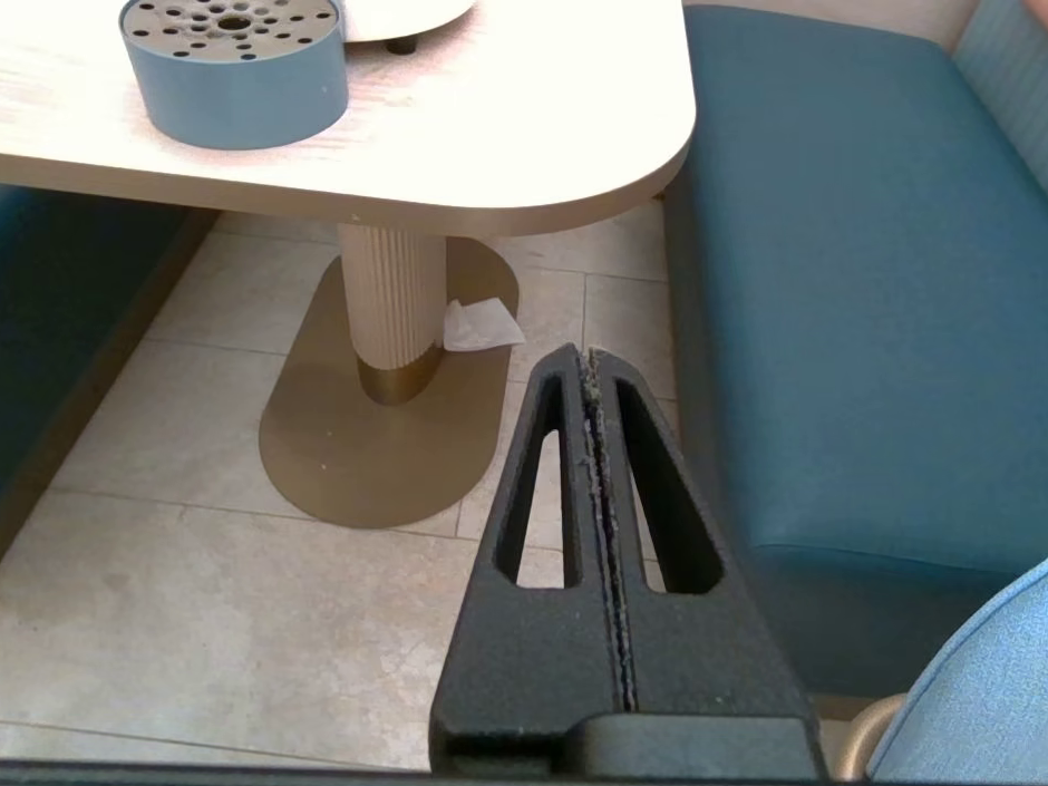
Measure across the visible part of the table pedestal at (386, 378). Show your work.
Real size ≈ 38.2 cm
Edges: (285, 362), (503, 398)
Size in pixels = √((503 - 285)² + (398 - 362)²) = 221 px
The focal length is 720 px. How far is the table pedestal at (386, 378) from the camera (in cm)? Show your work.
Distance = focal length × real size / size in pixels = 720 × 38.2 / 221 = 124.5 cm
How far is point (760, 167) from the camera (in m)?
0.97
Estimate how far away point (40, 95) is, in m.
0.43
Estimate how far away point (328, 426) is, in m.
1.15
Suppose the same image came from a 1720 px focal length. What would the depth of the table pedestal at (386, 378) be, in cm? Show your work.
Distance = focal length × real size / size in pixels = 1720 × 38.2 / 221 = 297.3 cm
